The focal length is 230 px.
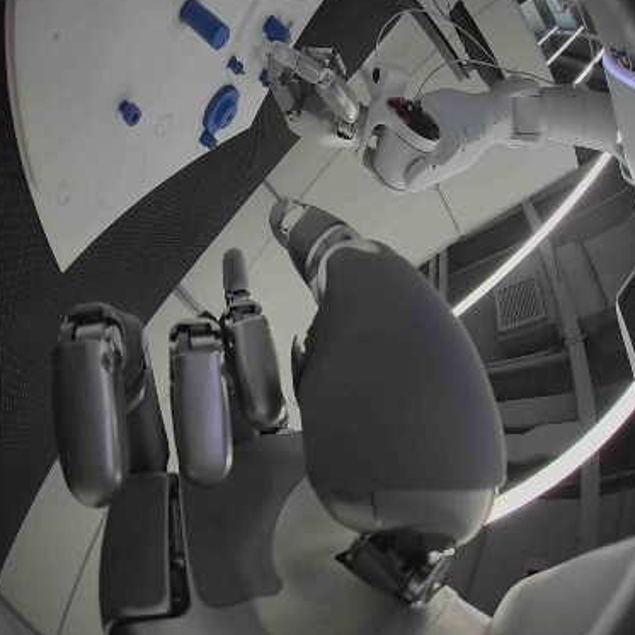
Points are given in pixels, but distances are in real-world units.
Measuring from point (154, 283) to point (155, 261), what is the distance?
109 mm

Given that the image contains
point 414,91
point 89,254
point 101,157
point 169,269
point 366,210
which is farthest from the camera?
point 366,210

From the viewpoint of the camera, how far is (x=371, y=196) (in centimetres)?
138.8

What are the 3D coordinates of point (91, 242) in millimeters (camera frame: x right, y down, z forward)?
(-256, -65, 176)

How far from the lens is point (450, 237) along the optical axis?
4.631 ft

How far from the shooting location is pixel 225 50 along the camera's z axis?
0.540 feet

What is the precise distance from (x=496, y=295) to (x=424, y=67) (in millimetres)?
2068

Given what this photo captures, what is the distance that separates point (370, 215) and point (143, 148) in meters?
1.425

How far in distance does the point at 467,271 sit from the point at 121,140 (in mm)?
3197

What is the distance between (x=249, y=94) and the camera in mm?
293

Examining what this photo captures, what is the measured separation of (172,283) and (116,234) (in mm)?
517

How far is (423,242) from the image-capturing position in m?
1.460

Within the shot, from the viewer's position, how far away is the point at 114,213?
0.190 metres

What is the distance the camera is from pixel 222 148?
1.224 ft

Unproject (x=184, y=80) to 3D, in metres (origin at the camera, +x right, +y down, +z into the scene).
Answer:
(-0.125, -0.184, 0.151)

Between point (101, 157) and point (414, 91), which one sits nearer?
point (101, 157)

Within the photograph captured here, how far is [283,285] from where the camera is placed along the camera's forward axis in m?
1.268

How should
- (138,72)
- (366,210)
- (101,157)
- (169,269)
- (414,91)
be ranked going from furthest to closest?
1. (366,210)
2. (414,91)
3. (169,269)
4. (101,157)
5. (138,72)

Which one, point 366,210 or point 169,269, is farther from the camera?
point 366,210

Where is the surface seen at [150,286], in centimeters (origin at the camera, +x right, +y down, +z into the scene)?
(-43.4, -6.0, 50.2)

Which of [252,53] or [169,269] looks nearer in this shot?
[252,53]

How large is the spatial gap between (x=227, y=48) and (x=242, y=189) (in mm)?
657

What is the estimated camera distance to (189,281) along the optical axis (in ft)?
3.584
